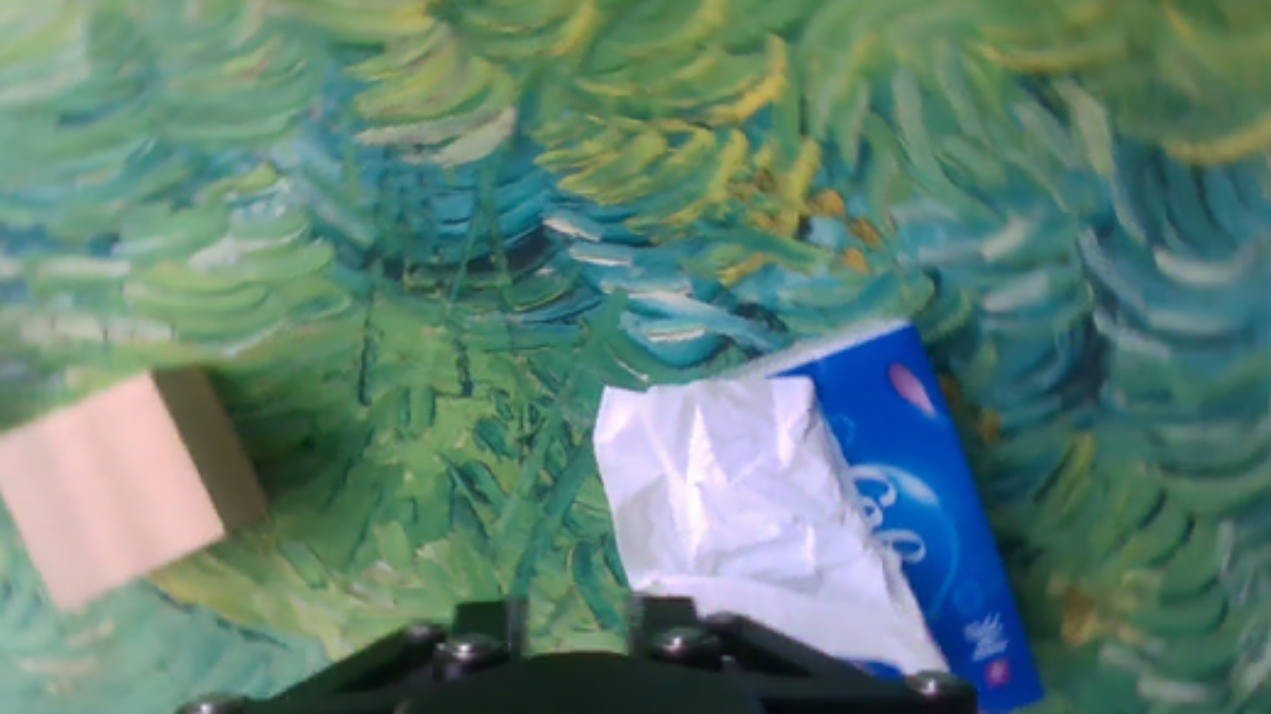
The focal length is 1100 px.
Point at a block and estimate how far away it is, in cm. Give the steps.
Pixel: (125, 478)
Endpoints: (87, 399), (166, 564)
Size in the image = sqrt((166 - 87)^2 + (564 - 399)^2) = 183 px
Actual size ≈ 5.8 cm
Depth = focal length * actual size / size in the image = 1100 * 5.8 / 183 = 34.9 cm
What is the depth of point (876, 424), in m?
0.375
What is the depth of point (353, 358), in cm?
41.1
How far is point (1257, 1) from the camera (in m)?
0.431
